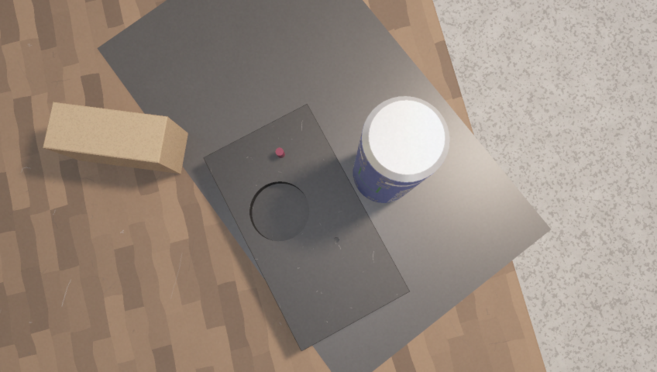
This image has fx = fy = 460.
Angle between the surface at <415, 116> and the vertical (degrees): 90
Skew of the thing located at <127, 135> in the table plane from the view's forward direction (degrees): 79
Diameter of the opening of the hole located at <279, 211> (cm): 4.9
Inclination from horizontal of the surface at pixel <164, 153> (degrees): 89
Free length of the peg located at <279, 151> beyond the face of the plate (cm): 1.1
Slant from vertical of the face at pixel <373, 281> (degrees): 90
